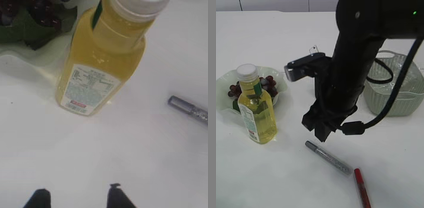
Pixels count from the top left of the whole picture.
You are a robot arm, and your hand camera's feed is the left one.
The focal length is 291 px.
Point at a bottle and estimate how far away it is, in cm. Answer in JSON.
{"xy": [103, 56], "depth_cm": 22.9}
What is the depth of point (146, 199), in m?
0.355
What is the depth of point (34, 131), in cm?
34.5
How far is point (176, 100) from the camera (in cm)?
38.1
